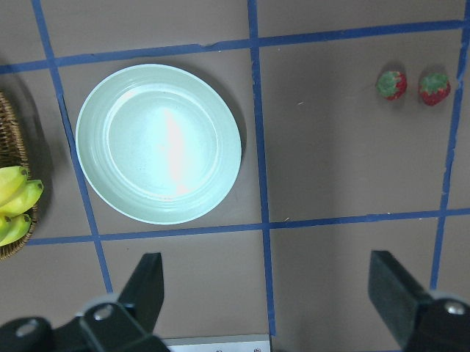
Question: If I rotate the picture 90 degrees clockwise, is the gripper below or above the strawberry at column 435, row 86?
Answer: Above

Question: Which way should the camera pan to push the strawberry at column 435, row 86 further from the centre of the view, right or left?
Answer: Left

